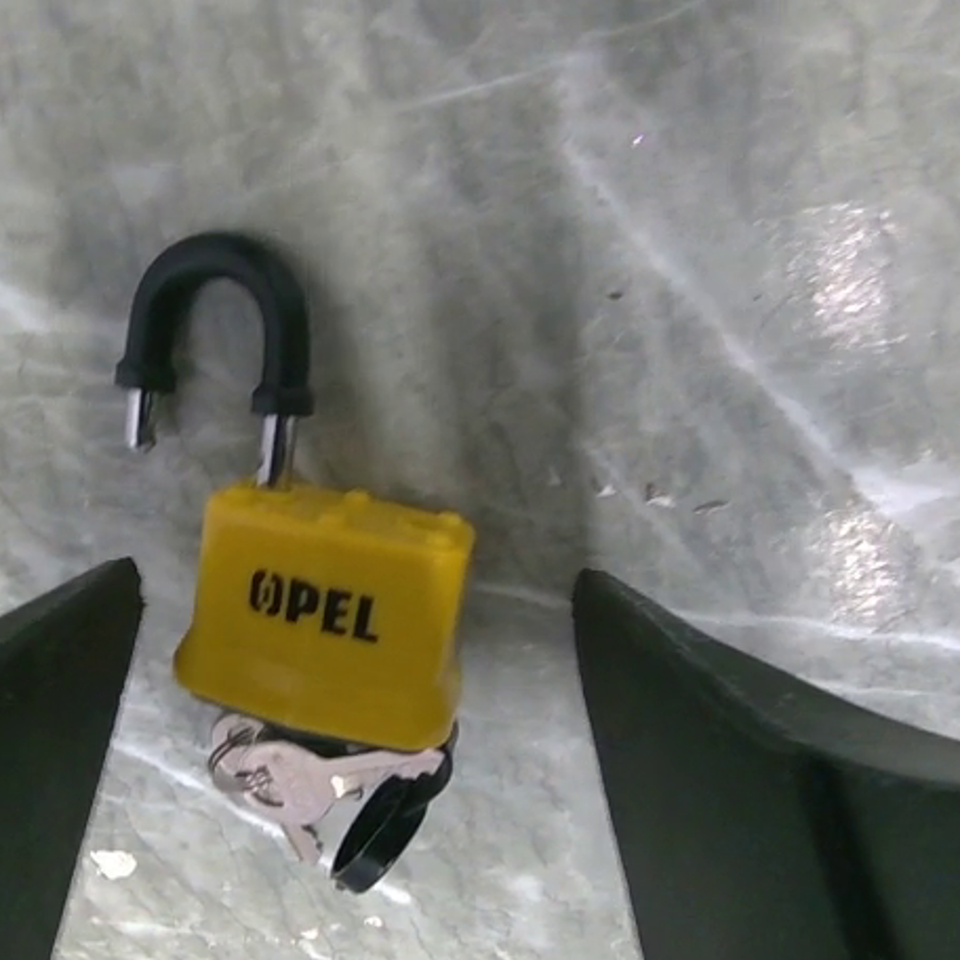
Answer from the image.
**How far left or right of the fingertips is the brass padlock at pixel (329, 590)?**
left by 0.3 cm

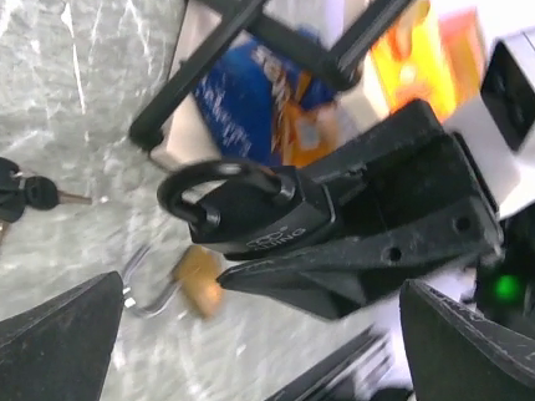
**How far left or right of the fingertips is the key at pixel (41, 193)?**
left by 18.0 cm

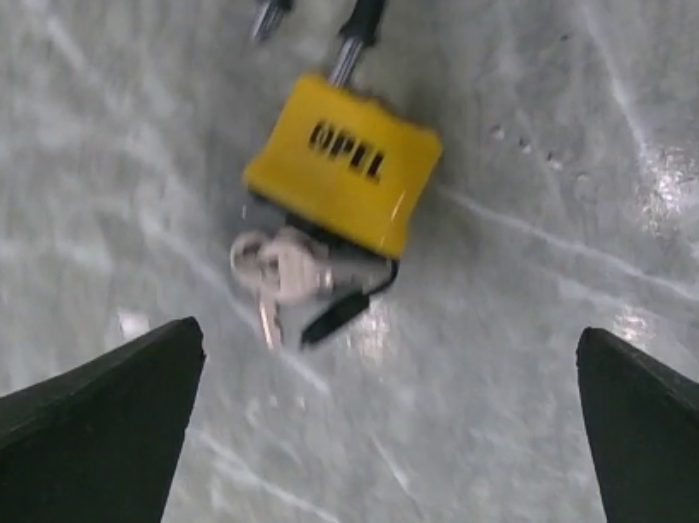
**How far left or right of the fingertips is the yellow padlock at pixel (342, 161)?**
left by 1.4 cm

